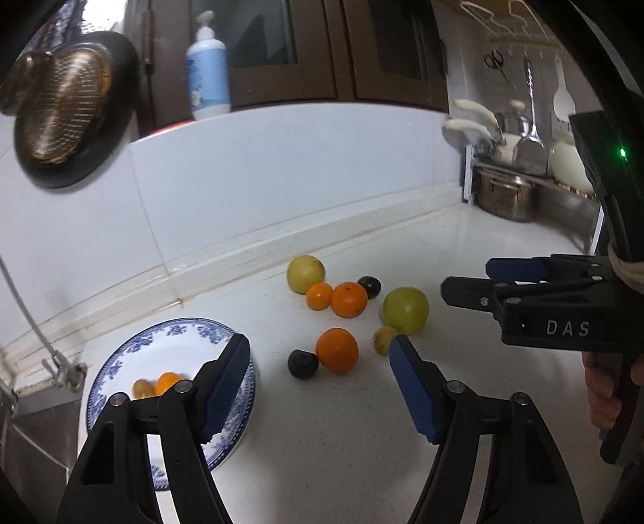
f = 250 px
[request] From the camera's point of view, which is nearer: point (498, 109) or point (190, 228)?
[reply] Point (190, 228).
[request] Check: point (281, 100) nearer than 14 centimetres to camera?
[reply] No.
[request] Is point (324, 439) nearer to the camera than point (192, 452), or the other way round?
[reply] Point (192, 452).
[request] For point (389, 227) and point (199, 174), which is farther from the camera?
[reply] Point (389, 227).
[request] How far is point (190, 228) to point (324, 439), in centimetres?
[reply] Approximately 31.1 centimetres.
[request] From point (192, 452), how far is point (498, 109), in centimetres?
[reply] Approximately 88.5 centimetres.
